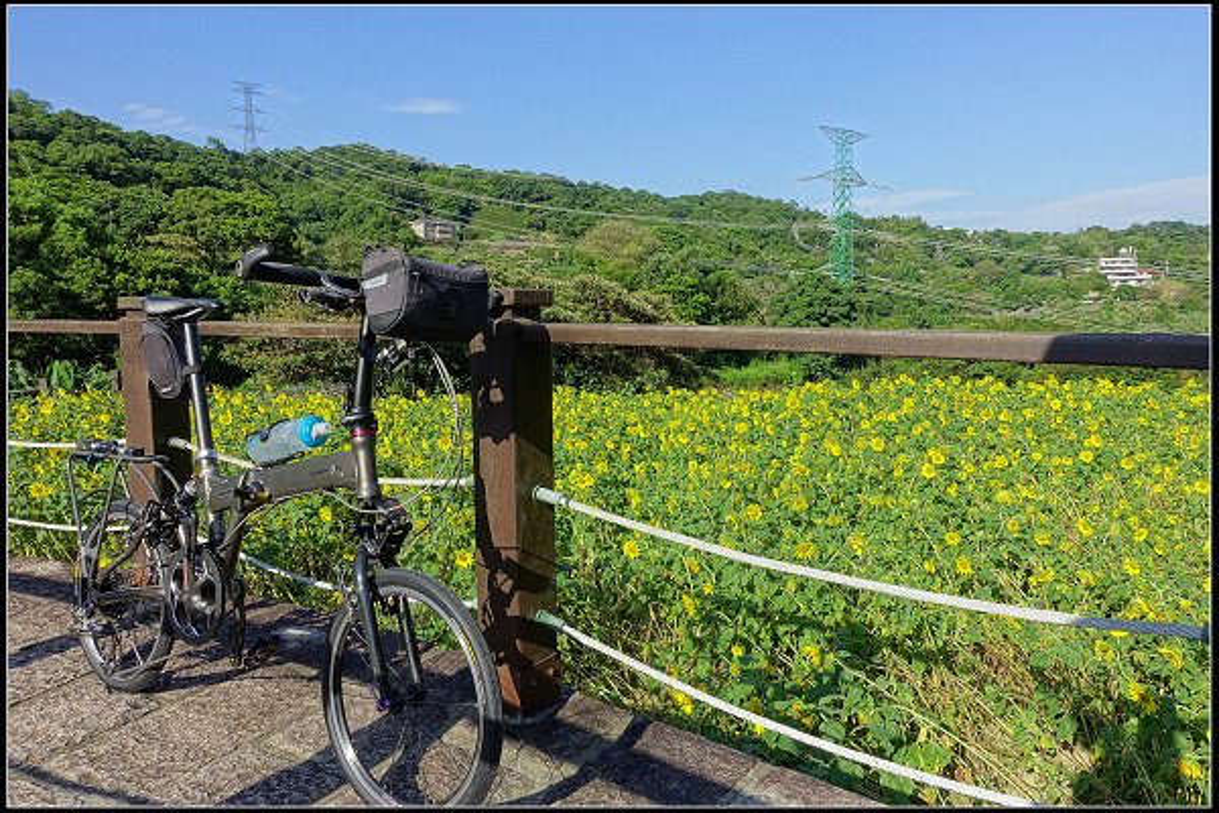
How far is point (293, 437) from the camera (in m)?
2.29
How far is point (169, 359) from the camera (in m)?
2.58
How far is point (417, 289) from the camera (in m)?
1.94
